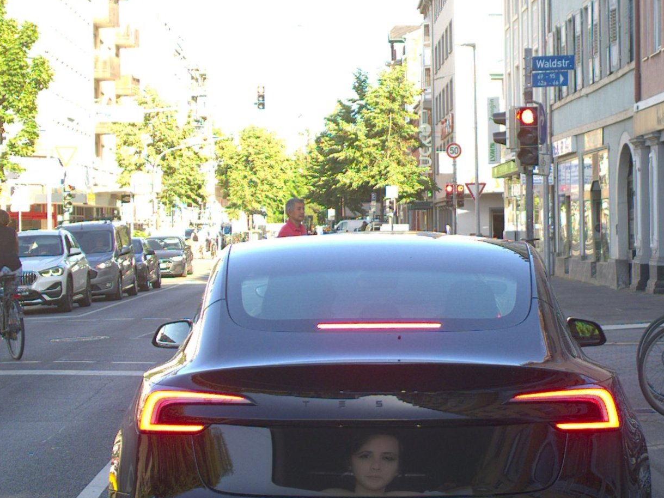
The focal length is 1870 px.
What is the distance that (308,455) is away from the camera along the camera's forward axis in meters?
5.70

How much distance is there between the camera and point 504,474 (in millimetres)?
5793

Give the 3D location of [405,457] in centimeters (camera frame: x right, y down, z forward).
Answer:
(23, 64, 575)

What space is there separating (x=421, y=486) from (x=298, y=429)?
0.43 meters

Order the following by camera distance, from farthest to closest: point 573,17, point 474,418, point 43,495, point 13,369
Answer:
point 573,17, point 13,369, point 43,495, point 474,418

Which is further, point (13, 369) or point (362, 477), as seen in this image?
point (13, 369)

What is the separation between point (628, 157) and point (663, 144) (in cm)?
458

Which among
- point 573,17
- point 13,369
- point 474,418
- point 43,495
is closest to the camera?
point 474,418

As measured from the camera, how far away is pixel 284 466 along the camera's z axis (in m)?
5.64

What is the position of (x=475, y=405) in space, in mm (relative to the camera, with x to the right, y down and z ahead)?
(440, 475, 5716)

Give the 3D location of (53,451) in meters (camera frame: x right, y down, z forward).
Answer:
(-1.87, 1.35, 12.59)

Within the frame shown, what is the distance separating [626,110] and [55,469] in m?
33.6

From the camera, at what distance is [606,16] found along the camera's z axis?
152 feet

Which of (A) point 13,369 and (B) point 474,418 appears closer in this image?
(B) point 474,418

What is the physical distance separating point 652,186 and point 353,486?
34.0m

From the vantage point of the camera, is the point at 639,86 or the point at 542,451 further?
the point at 639,86

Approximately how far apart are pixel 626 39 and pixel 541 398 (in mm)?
38118

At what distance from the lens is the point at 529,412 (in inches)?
224

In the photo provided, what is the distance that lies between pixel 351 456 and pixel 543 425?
0.60m

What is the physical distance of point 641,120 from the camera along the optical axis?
136 feet

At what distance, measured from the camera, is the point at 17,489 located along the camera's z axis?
10775mm

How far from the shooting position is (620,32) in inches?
1764

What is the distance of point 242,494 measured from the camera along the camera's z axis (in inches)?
225
